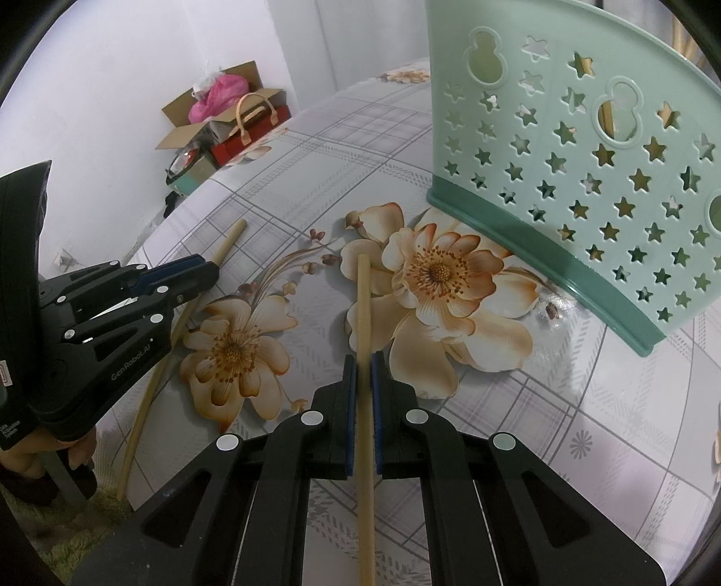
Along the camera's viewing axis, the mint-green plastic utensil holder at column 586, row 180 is 82 mm out.
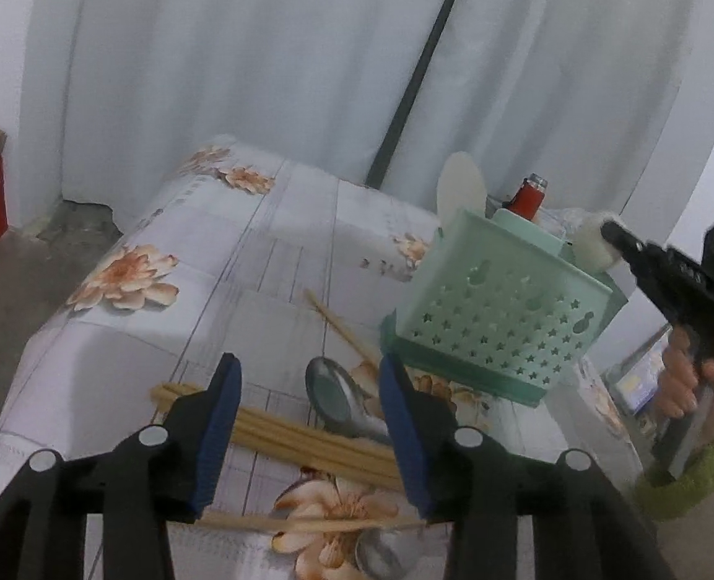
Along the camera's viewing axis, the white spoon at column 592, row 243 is 280 mm out.
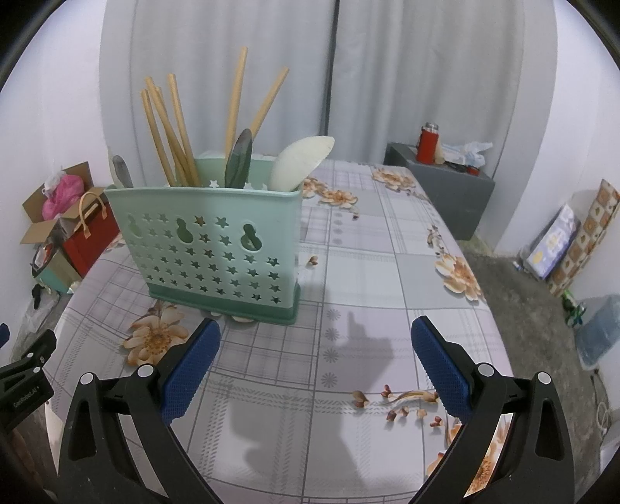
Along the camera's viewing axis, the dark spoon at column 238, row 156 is 151 mm out.
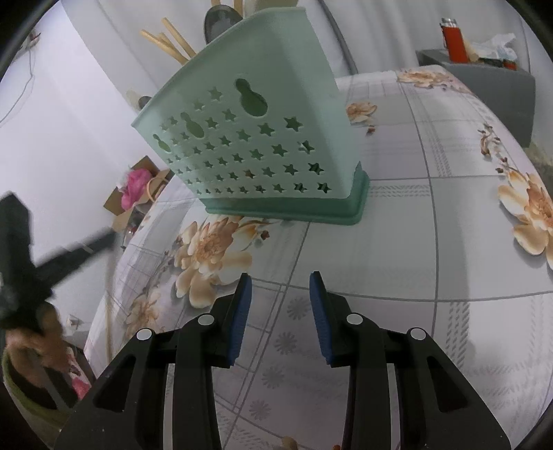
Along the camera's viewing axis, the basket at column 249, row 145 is 126 mm out.
